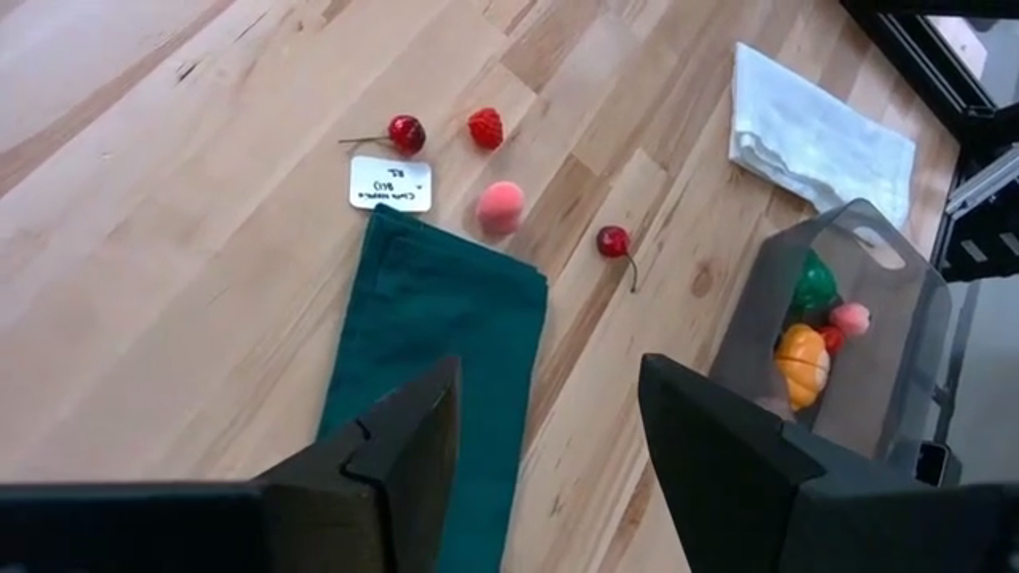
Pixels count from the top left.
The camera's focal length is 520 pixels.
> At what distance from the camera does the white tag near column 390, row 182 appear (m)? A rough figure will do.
0.33 meters
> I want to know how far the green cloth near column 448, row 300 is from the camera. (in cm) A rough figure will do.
32 centimeters
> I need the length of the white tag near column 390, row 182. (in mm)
49 millimeters
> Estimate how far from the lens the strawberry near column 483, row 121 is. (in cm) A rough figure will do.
35 centimeters
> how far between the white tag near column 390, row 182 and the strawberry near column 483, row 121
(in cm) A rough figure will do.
7 centimeters
